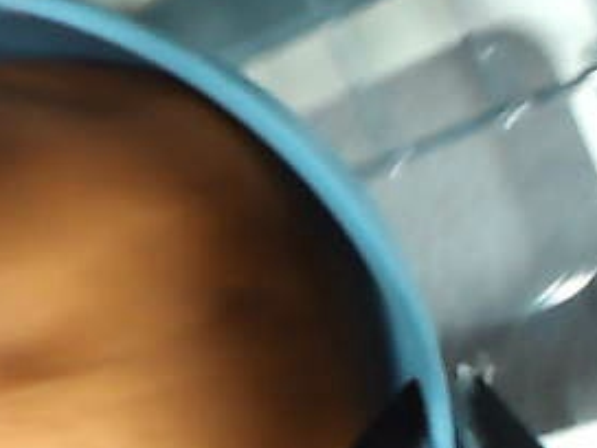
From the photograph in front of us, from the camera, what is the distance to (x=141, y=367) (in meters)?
0.123

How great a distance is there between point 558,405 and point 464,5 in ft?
0.377

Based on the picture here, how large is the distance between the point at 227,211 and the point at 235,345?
0.017 meters

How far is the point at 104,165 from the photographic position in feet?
0.418

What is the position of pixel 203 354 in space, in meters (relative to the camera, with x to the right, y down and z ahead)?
(-0.012, 0.016, 0.125)

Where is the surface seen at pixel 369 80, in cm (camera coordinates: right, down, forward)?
(1.8, -3.7, 25.1)

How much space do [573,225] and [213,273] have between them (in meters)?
0.142

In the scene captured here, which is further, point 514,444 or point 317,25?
point 317,25

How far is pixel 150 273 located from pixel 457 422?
4.2 cm

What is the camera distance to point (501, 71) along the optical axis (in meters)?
0.242

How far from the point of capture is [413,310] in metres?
0.116

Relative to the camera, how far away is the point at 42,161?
127 millimetres

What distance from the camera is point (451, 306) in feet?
0.872

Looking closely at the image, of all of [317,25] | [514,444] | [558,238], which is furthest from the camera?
[558,238]

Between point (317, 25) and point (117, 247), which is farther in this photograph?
point (317, 25)

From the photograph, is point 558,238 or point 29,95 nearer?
point 29,95

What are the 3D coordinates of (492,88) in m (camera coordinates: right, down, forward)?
(0.048, -0.034, 0.244)

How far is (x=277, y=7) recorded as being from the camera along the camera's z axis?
8.68 inches

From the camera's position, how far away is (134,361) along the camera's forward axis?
4.85 inches

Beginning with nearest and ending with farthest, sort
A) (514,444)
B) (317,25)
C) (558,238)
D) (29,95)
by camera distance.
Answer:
(514,444)
(29,95)
(317,25)
(558,238)

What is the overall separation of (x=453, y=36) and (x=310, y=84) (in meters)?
0.059

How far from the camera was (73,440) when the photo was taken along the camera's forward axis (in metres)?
0.122

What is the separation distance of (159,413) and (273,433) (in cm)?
1.5
